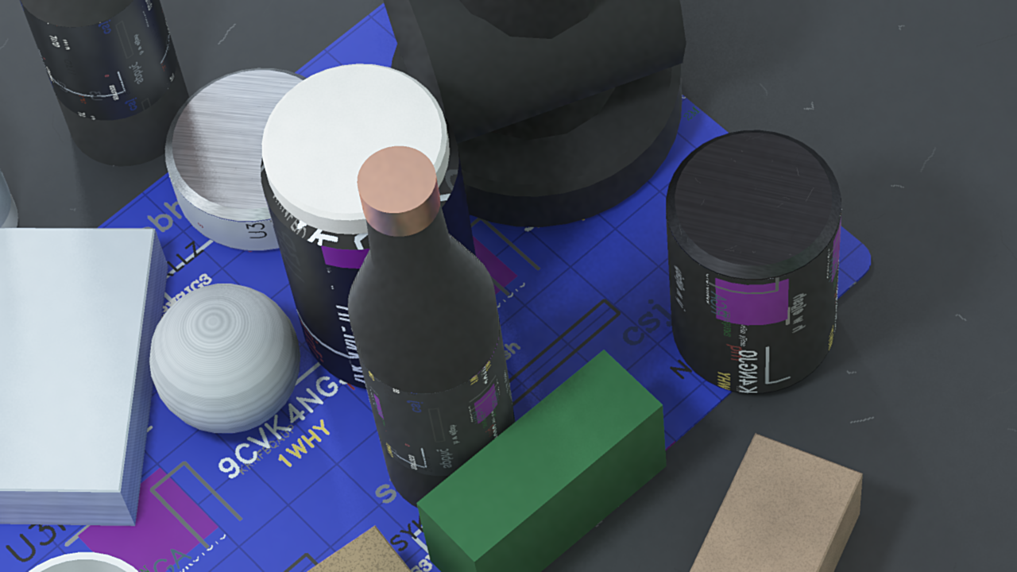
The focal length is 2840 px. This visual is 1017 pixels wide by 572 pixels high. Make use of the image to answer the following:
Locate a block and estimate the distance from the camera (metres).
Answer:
(547, 475), 1.194 metres

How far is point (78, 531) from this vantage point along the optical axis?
1262 millimetres

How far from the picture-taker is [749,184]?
1198 mm

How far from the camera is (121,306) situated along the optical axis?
50.31 inches

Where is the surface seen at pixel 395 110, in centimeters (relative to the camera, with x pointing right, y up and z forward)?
(-4.7, 7.3, 118.1)

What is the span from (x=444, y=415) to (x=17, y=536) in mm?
222

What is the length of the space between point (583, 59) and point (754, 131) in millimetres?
86

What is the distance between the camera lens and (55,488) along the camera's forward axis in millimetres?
1234

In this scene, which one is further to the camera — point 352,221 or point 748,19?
point 748,19

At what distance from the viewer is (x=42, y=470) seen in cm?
123.9

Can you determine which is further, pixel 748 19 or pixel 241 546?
pixel 748 19

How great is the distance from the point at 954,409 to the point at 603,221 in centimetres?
18.6

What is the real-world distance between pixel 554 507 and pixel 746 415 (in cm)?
11.8

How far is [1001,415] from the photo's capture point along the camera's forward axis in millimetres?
1259

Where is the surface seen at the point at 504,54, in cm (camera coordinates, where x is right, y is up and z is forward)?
(-0.2, 10.0, 123.0)

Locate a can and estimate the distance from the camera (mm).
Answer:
[753,260], 1179 mm

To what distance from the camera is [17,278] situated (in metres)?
1.29

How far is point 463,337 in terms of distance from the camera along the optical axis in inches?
44.52
